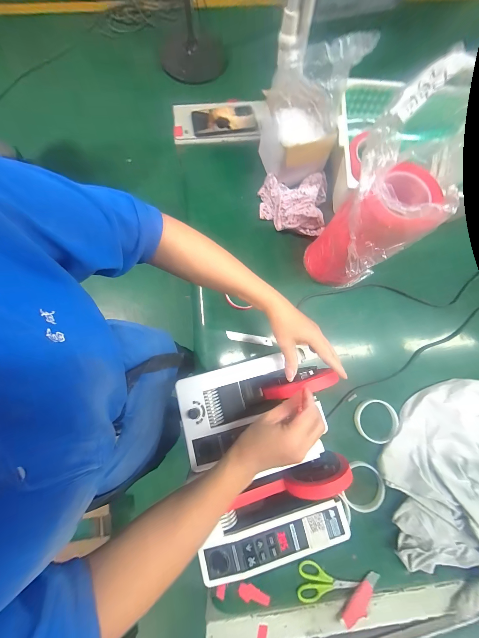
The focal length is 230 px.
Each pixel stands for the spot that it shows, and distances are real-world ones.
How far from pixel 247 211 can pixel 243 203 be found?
2.7 centimetres

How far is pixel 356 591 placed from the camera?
0.418 meters

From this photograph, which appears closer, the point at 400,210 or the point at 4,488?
the point at 4,488

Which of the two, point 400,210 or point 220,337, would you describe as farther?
point 220,337

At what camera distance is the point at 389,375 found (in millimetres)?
498

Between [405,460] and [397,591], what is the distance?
227 millimetres

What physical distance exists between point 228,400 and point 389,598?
47.2cm

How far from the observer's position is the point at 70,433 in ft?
0.606

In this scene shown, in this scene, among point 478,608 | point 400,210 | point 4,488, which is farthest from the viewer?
point 478,608

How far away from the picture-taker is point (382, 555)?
44.3cm

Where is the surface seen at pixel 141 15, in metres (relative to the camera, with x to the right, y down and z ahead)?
(-0.683, -2.121, 1.610)

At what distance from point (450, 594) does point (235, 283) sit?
0.676 meters

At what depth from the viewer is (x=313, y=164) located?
540mm

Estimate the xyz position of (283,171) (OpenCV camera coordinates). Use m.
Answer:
(0.103, -0.346, 0.541)

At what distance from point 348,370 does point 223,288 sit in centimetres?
35.5

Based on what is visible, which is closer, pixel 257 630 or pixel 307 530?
pixel 307 530

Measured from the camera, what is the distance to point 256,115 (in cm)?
61.6

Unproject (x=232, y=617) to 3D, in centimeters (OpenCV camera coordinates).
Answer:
(-1.3, 53.0, 41.0)

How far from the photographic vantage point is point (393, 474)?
44.3 centimetres

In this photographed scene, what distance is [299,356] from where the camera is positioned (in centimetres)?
37.2

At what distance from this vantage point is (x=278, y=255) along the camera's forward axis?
0.549 m

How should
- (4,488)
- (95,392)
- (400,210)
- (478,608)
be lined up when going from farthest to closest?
(478,608) → (400,210) → (95,392) → (4,488)

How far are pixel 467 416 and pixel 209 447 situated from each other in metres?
0.496
